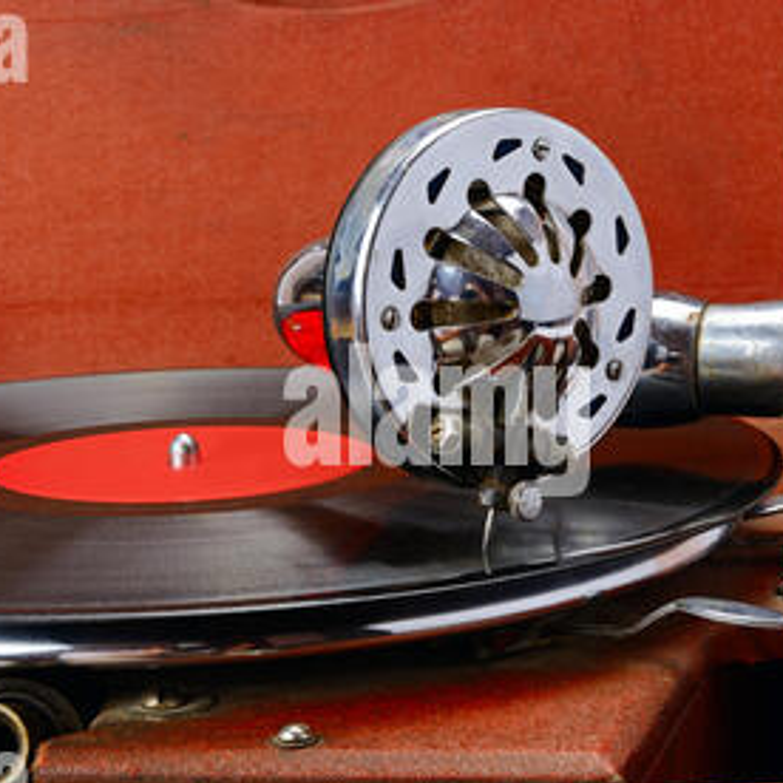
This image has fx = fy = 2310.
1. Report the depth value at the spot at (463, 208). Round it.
38 cm
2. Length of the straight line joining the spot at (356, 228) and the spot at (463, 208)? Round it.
2 cm
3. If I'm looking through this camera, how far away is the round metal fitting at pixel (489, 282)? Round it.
38 cm
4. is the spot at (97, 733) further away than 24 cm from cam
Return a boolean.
true
